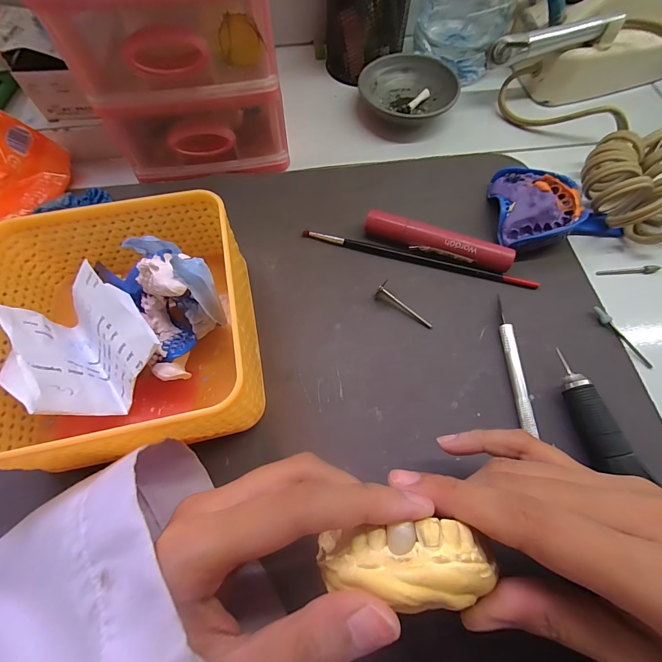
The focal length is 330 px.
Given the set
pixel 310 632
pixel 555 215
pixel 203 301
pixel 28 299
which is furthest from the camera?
pixel 555 215

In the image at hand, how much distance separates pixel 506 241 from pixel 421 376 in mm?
120

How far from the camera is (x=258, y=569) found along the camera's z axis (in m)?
0.167

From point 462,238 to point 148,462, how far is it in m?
0.236

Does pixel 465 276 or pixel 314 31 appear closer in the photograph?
pixel 465 276

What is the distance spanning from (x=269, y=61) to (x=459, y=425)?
26.7 cm

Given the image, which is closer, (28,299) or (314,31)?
(28,299)

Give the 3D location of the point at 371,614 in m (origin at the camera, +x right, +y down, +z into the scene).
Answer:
(0.012, 0.082, 0.095)

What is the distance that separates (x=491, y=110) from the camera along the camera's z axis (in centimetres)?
31.7

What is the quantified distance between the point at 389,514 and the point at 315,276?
171 mm

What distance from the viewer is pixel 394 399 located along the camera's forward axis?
20.4 centimetres

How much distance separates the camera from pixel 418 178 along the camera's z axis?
28.5 cm

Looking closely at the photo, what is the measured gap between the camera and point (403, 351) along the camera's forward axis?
0.216m

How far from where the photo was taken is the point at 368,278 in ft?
0.785

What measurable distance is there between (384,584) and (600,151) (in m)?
0.331

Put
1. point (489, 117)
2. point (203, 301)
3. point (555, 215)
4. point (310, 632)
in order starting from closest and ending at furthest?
point (310, 632), point (203, 301), point (555, 215), point (489, 117)

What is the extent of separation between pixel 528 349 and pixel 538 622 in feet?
0.485

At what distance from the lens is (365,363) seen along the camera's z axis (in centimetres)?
21.3

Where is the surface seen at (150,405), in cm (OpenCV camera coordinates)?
(-10.4, 4.3, 18.9)

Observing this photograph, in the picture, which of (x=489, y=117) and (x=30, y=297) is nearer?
(x=30, y=297)

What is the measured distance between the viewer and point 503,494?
11.0 cm

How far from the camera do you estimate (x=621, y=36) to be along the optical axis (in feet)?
0.975

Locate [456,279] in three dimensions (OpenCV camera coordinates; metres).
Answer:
(0.091, -0.037, 0.239)
